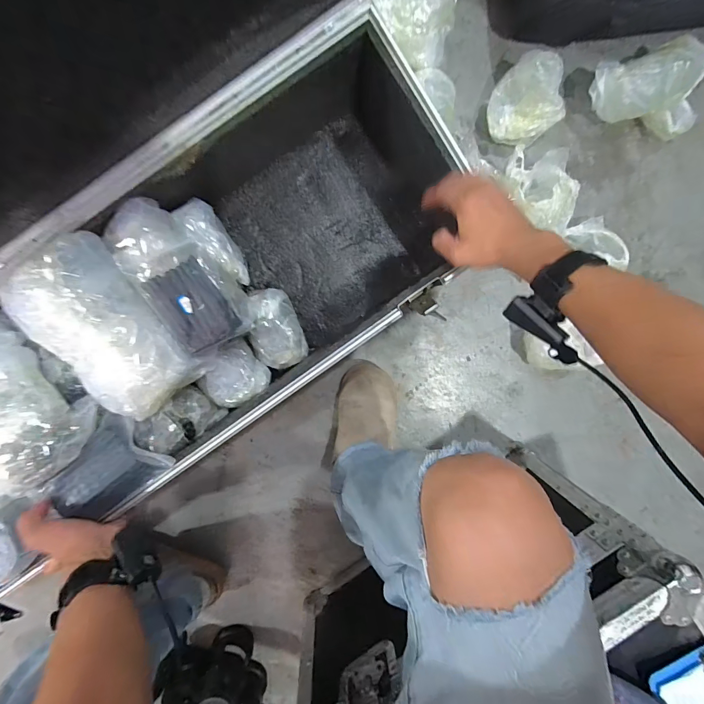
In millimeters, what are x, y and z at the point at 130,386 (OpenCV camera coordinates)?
(-282, 43, 456)

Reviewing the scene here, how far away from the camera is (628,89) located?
2.024ft

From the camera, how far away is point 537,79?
604 mm

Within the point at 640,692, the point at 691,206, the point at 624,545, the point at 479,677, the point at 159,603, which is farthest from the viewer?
the point at 691,206

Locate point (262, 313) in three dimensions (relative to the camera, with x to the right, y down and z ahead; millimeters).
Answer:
(-141, -61, 567)

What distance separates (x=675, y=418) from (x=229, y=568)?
80.8cm

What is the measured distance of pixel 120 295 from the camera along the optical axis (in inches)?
18.07

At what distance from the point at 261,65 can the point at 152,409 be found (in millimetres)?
469

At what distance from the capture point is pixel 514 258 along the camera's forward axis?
38.9 centimetres

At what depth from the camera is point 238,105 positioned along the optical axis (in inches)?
18.40

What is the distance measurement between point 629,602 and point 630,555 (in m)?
0.06

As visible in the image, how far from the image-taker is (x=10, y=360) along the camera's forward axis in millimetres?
448

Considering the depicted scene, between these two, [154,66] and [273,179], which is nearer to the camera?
[154,66]

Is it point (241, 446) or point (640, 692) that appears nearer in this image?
point (640, 692)

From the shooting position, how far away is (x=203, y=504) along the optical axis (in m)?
0.73

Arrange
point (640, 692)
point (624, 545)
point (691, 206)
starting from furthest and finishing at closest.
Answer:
point (691, 206) > point (624, 545) > point (640, 692)

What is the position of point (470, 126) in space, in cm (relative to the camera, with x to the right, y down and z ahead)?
(22.5, -42.8, 68.0)

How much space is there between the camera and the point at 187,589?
63.6 cm

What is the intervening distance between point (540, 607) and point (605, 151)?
0.83 meters

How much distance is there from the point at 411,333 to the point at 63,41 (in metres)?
0.60

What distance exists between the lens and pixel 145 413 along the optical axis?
47.6 centimetres

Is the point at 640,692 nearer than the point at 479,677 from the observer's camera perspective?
No

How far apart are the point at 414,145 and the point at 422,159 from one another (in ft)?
0.08
